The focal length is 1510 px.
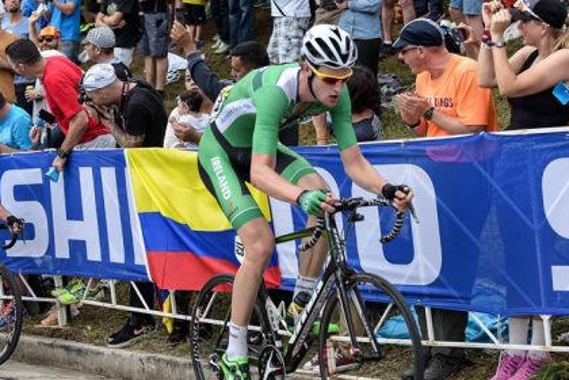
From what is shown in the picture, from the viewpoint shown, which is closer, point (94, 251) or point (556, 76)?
point (556, 76)

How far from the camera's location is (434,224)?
31.5ft

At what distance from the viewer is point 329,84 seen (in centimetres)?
878

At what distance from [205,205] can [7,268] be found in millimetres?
2657

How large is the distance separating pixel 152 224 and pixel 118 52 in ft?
23.1

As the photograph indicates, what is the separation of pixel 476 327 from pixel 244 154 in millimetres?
1965

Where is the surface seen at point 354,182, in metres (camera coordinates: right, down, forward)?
(0.44, -0.05, 9.64)

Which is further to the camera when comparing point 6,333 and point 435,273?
point 6,333

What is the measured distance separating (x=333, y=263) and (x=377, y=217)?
1491mm

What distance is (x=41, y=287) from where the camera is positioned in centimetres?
1410

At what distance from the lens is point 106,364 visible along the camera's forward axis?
12271mm

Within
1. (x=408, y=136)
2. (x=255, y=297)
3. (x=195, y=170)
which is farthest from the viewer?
(x=408, y=136)

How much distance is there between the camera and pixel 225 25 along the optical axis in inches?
801

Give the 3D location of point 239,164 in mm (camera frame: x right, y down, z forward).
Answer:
(-281, -155, 9361)

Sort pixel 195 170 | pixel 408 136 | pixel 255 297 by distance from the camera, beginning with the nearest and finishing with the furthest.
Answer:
pixel 255 297 < pixel 195 170 < pixel 408 136

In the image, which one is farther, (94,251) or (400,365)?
(94,251)

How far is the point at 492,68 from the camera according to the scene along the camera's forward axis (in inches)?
384

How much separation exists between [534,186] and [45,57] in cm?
593

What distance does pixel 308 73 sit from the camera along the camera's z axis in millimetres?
8863

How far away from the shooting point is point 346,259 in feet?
30.9

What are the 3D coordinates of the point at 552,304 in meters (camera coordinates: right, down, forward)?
(1.58, 0.67, 8.94)

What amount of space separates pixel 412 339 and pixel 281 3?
30.0ft

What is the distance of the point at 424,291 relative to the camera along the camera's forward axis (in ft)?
31.9
